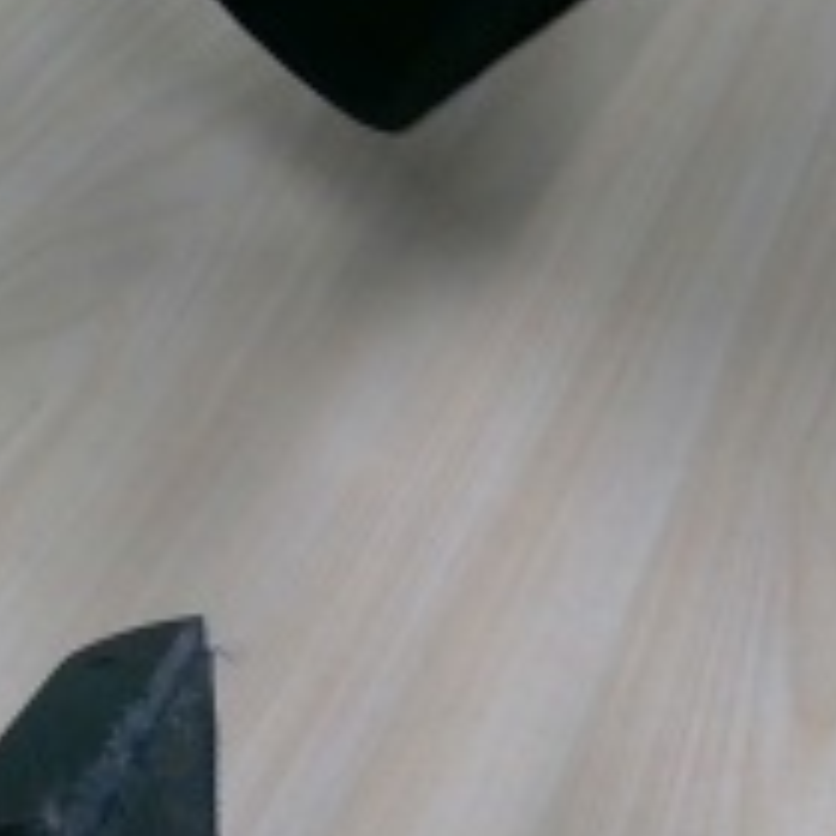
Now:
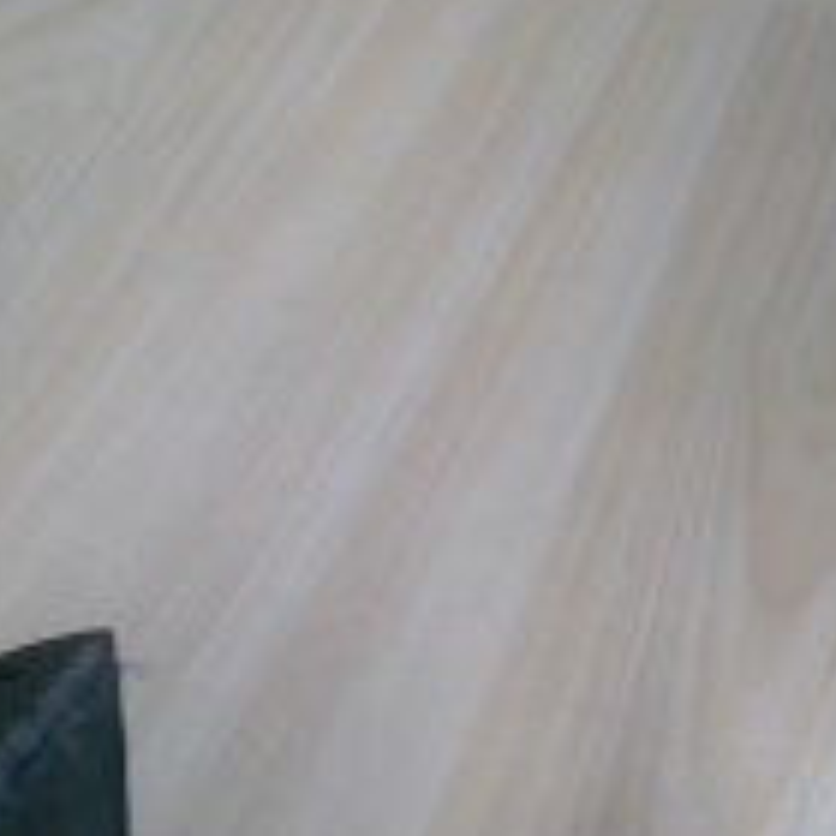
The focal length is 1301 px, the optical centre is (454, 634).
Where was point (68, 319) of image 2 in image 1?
[172, 451]
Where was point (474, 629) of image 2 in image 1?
[538, 745]
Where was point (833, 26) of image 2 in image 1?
out of view
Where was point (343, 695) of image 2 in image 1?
[420, 806]
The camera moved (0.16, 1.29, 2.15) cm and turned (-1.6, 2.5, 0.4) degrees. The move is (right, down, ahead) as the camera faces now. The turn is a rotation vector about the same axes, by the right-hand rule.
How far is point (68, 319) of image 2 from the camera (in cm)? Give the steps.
In image 1: (172, 451)
Lens distortion: small
With the camera's turn undone = (172, 451) rotated by (1.6, -2.5, -0.4) degrees = (109, 414)
Parallax in y = 414 − 319 = 95 px
Pixels from centre = 414 − 634 = -220 px
Depth = (focal length × move down − pixels from centre × move ahead) ÷ parallax = (1301 × 1.29 − (-220) × 2.15) ÷ 95 = (1678.29 − (-473)) ÷ 95 = 2151.29 ÷ 95 = 22.6 cm
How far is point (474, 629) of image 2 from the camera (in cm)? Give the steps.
In image 1: (538, 745)
Lens distortion: small
With the camera's turn undone = (538, 745) rotated by (1.6, -2.5, -0.4) degrees = (482, 708)
Parallax in y = 708 − 629 = 79 px
Pixels from centre = 708 − 634 = 74 px
Depth = (focal length × move down − pixels from centre × move ahead) ÷ parallax = (1301 × 1.29 − 74 × 2.15) ÷ 79 = (1678.29 − 159.1) ÷ 79 = 1519.19 ÷ 79 = 19.2 cm
